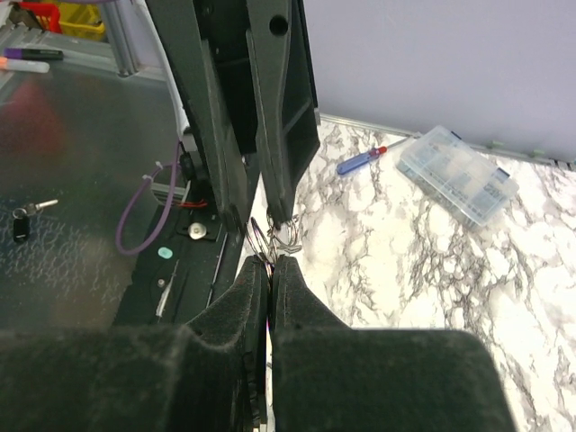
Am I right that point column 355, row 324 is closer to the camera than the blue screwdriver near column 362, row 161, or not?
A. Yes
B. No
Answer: A.
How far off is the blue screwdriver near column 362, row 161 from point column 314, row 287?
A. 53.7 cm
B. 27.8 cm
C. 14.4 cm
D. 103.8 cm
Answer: B.
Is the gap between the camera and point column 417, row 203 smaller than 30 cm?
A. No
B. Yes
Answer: A.
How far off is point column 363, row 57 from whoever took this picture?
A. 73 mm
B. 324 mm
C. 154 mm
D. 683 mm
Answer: D.
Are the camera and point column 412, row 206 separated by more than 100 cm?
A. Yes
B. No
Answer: B.
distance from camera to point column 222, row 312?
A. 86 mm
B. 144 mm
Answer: A.
